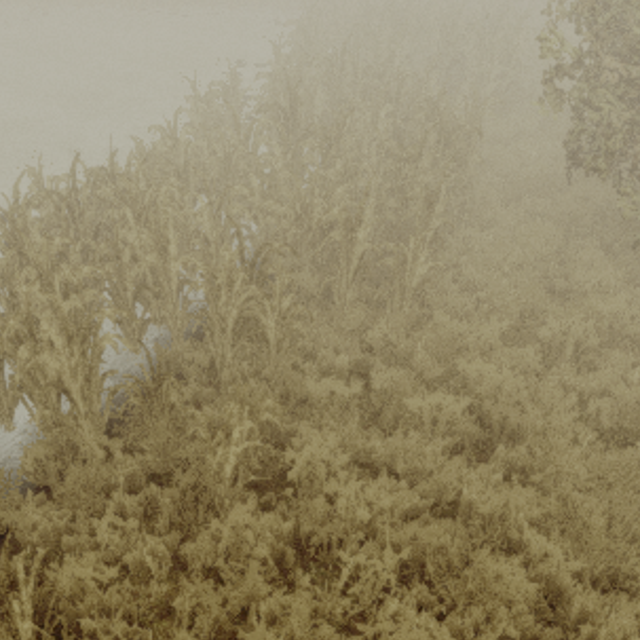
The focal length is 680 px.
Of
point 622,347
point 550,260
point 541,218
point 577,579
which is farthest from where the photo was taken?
point 541,218

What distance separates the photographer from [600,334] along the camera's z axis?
9.07 meters

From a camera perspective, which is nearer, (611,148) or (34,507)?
(34,507)

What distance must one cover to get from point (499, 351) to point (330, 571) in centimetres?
328

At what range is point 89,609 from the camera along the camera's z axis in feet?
15.4

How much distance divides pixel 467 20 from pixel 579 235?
1092cm

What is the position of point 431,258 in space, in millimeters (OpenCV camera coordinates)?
(1410, -710, 9786)

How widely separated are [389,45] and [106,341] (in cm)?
1271

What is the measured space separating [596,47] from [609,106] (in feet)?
2.40

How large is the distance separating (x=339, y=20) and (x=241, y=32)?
777 cm

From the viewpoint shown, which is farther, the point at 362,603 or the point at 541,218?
the point at 541,218

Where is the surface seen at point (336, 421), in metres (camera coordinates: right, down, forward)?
(0.15, 1.10, 7.11)

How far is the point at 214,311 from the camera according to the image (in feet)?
24.9

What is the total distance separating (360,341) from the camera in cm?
853

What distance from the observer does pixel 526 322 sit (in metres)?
8.57

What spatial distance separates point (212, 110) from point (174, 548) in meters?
11.0

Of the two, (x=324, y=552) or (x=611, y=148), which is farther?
(x=611, y=148)

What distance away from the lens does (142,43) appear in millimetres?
26404

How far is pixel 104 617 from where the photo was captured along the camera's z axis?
15.1 feet

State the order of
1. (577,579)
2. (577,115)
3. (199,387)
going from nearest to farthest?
(577,579) < (199,387) < (577,115)

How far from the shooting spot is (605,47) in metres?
11.3

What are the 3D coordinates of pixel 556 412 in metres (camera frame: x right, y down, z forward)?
(2.27, 0.99, 7.09)

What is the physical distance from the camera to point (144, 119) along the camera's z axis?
18.8m
